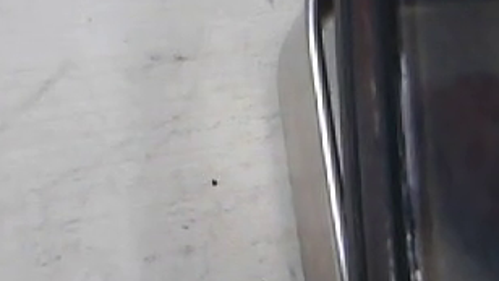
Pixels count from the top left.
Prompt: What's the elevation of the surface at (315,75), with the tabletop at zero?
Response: It's 6.2 centimetres up.

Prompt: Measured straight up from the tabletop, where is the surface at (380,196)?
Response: Its height is 6.5 centimetres.

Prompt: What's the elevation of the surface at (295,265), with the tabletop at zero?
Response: Its height is 0.0 centimetres.

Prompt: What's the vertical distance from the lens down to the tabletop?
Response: The camera is at 20.8 centimetres.

